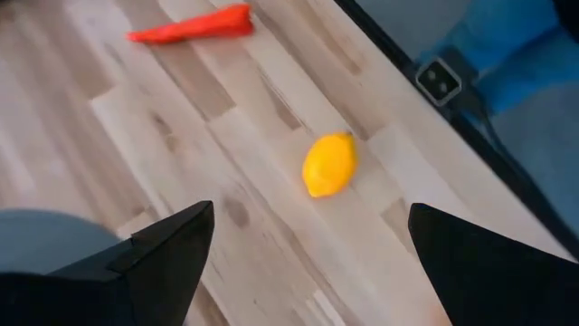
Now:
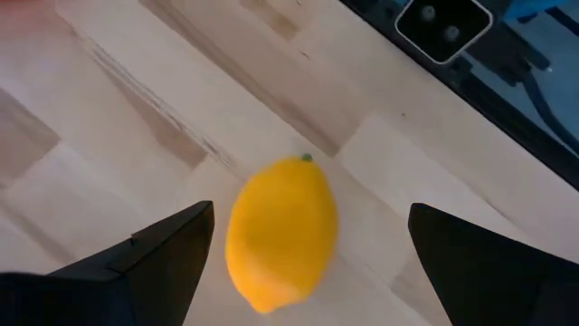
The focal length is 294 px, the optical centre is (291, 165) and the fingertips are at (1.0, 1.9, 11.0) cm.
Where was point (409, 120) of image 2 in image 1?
[413, 131]
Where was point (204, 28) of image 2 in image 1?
[310, 62]
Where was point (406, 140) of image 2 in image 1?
[408, 141]
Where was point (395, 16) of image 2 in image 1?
[416, 73]
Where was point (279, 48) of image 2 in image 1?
[347, 79]
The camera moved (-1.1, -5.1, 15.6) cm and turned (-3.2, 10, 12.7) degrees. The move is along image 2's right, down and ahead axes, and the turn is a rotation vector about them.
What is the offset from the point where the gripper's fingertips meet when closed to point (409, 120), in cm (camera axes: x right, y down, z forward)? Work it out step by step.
Match in image 1: (413, 131)
Lens distortion: small
With the camera's turn undone = (413, 131) rotated by (3.2, -10, -12.7) degrees = (346, 97)
Disparity in x = 346 - 409 = -63 px
Pixels from centre = 346 - 291 = 55 px
Depth = (focal length * move right - pixels from centre * move ahead) / disparity = (294 * (-1.1) - 55 * 15.6) / (-63) = (-323.4 - 858) / (-63) = -1181.4 / (-63) = 18.8 cm
Right of the camera = (x - centre x) * depth / focal length = (409 - 291) * 18.8 / 294 = 7.5 cm
Down from the camera = (y - centre y) * depth / focal length = (120 - 165) * 18.8 / 294 = -2.9 cm
From the fingertips = (right, down, depth) - fingertips = (7.5, -2.9, 18.8) - (1.0, 1.9, 11.0) = (6.5, -4.8, 7.8) cm
Between the fingers? no
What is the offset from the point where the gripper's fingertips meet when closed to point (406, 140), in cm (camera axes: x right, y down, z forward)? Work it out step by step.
Match in image 1: (408, 141)
Lens distortion: small
With the camera's turn undone = (408, 141) rotated by (3.2, -10, -12.7) degrees = (344, 107)
Disparity in x = 344 - 406 = -62 px
Pixels from centre = 344 - 291 = 53 px
Depth = (focal length * move right - pixels from centre * move ahead) / disparity = (294 * (-1.1) - 53 * 15.6) / (-62) = (-323.4 - 826.8) / (-62) = -1150.2 / (-62) = 18.6 cm
Right of the camera = (x - centre x) * depth / focal length = (406 - 291) * 18.6 / 294 = 7.3 cm
Down from the camera = (y - centre y) * depth / focal length = (140 - 165) * 18.6 / 294 = -1.6 cm
From the fingertips = (right, down, depth) - fingertips = (7.3, -1.6, 18.6) - (1.0, 1.9, 11.0) = (6.3, -3.5, 7.6) cm
Between the fingers? no
